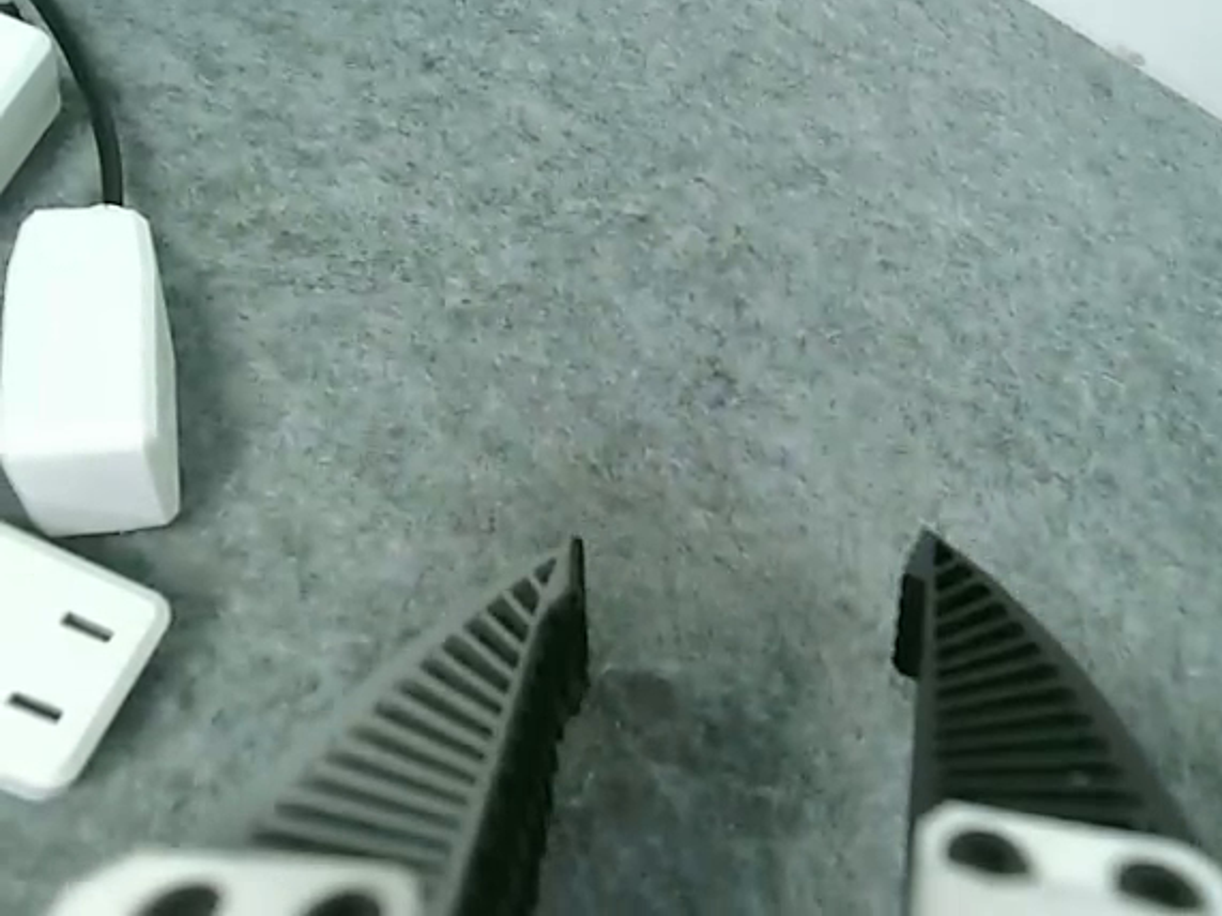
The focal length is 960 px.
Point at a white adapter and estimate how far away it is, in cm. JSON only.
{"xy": [88, 360], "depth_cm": 14.7}
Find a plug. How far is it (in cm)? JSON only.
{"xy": [31, 101], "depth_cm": 17.9}
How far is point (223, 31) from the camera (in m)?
0.23
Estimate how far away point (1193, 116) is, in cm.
44.1
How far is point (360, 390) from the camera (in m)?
0.20
